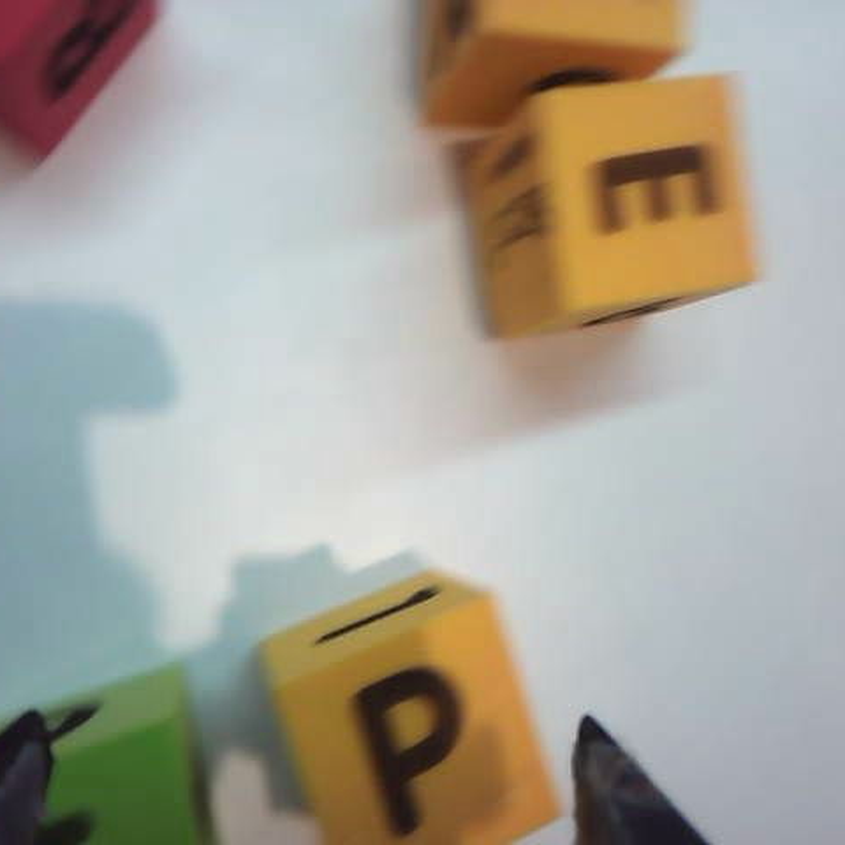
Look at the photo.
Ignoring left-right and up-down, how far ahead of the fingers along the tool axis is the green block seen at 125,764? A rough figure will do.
around 4 centimetres
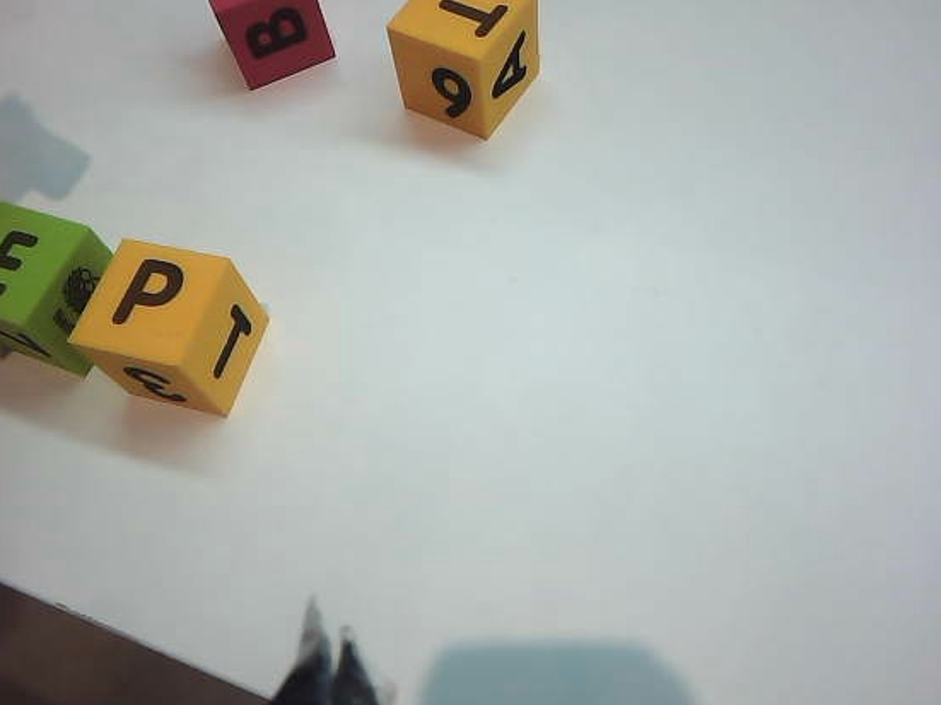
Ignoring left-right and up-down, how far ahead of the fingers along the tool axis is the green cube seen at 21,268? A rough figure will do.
around 23 centimetres
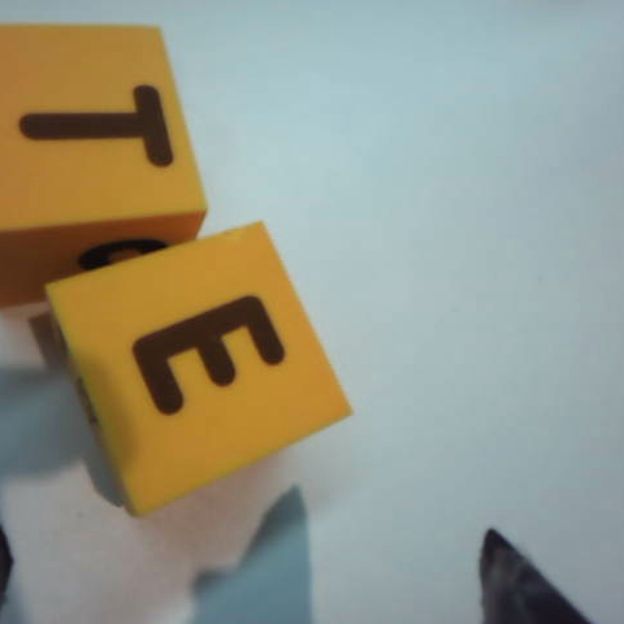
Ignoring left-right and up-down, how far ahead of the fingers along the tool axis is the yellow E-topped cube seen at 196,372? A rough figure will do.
around 4 centimetres
